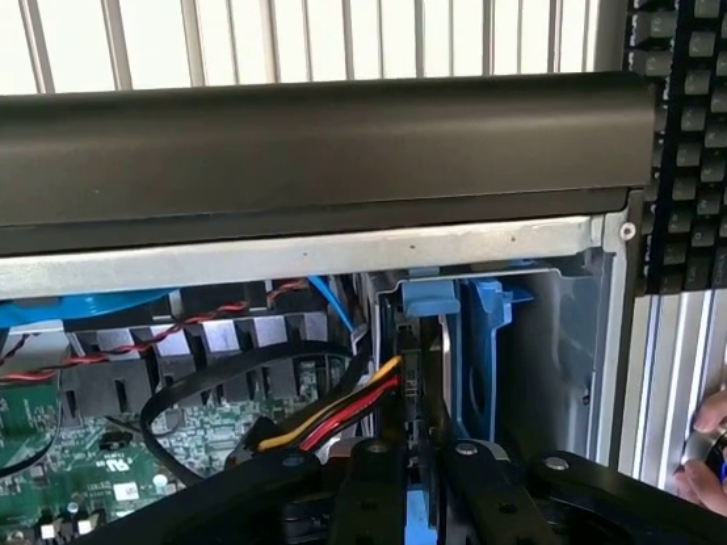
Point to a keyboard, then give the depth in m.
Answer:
[719, 117], 0.285 m

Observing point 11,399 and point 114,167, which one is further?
point 11,399

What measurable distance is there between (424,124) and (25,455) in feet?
1.035

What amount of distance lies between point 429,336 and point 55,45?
25.6 cm

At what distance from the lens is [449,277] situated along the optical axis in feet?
0.520

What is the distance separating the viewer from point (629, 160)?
138 millimetres

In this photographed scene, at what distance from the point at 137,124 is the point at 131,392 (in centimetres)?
14.0

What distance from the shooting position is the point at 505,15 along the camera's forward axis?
0.293 meters

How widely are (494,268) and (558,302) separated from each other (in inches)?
2.01

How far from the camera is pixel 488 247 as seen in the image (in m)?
0.141

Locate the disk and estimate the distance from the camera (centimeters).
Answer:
[428, 355], 16.8 centimeters

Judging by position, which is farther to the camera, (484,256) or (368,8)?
(368,8)

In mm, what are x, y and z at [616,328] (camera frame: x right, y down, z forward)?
(77, 17, 155)

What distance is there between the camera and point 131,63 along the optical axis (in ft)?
0.917

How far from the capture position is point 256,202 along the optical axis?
12.9cm

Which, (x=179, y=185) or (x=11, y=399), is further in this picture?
(x=11, y=399)

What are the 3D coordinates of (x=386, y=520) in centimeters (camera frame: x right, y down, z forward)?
(0.4, 3.8, 8.0)

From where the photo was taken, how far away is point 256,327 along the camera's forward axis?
216 mm

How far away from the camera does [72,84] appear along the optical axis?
0.913ft
